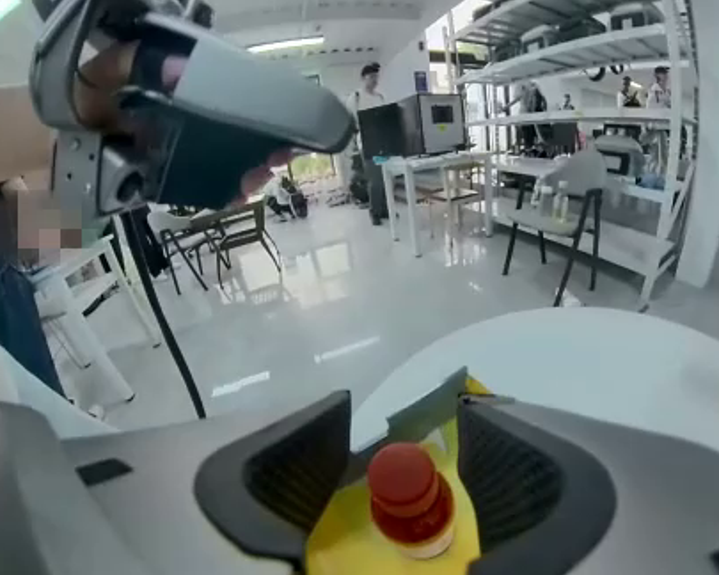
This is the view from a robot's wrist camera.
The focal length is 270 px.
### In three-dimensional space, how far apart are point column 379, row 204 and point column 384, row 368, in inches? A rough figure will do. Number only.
95

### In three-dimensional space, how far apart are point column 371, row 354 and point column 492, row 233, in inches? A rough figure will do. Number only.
67

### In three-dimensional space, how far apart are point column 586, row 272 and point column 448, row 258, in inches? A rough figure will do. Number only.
41

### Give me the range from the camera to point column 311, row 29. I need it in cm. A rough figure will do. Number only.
301

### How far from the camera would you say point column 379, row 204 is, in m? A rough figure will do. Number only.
3.23

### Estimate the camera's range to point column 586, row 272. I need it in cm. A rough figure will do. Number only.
142

